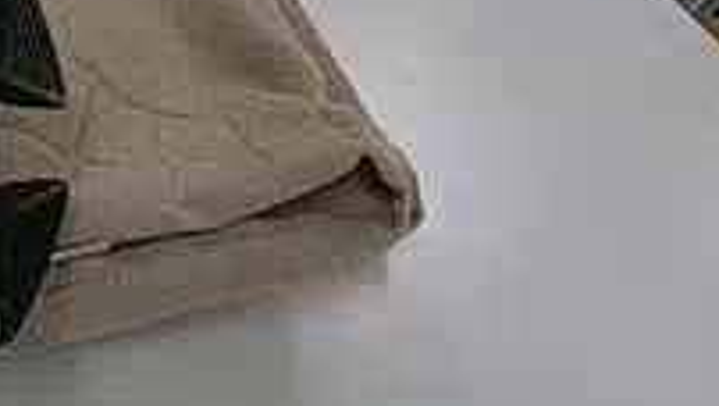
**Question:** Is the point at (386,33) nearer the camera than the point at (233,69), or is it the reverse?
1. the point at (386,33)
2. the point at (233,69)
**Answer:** 2

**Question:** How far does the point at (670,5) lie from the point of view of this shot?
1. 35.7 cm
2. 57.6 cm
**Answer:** 2

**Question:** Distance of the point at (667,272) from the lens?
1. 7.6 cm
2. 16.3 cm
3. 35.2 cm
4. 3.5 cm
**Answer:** 3

